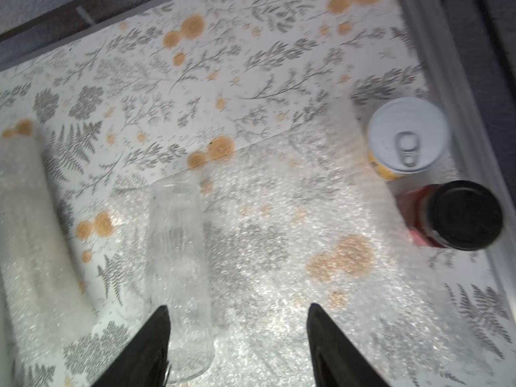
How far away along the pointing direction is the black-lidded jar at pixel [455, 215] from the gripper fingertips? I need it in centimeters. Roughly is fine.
10 centimeters.
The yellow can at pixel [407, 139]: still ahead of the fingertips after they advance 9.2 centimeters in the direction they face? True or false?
True.
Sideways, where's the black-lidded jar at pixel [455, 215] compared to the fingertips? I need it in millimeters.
187 millimeters right.
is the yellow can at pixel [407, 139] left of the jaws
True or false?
False.
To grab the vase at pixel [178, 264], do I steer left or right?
Left.
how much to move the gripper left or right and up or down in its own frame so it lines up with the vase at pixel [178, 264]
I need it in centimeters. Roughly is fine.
8 centimeters left, 15 centimeters down.
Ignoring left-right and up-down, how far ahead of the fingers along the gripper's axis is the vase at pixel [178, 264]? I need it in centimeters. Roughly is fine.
18 centimeters.
